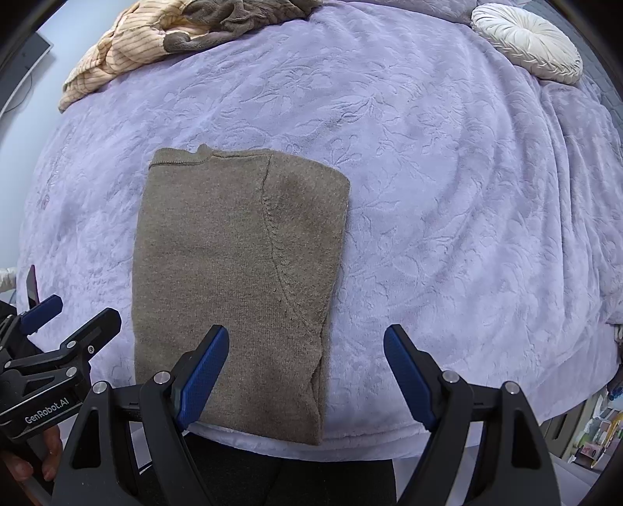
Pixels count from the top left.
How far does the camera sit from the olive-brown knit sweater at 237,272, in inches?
approximately 7.5 inches
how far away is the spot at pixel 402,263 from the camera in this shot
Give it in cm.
approximately 21.8 centimetres
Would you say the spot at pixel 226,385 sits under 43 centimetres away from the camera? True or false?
true
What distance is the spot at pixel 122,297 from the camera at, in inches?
approximately 9.2 inches
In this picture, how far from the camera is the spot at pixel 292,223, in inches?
approximately 7.7 inches
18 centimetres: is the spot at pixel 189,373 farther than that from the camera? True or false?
false
